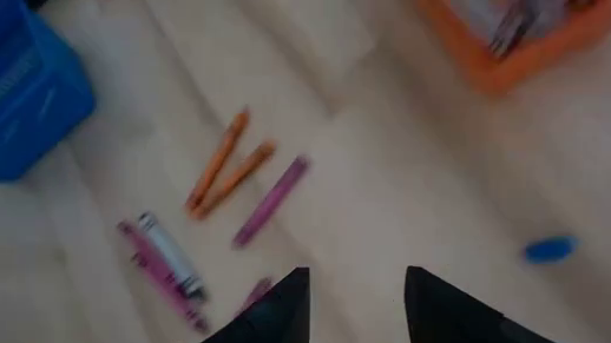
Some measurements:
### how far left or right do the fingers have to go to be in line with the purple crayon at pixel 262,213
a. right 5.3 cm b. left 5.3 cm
b. left 5.3 cm

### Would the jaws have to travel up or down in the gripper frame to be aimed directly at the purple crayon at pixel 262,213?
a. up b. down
b. down

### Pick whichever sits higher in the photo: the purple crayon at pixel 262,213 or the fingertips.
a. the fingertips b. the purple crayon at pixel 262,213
b. the purple crayon at pixel 262,213

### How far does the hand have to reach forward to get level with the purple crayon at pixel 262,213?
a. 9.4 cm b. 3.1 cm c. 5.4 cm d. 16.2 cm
d. 16.2 cm

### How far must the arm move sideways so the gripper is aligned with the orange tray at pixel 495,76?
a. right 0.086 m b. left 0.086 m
a. right 0.086 m

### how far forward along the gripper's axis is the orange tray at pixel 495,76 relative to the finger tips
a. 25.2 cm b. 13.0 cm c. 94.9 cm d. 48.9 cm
b. 13.0 cm

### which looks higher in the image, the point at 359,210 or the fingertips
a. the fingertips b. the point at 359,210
b. the point at 359,210

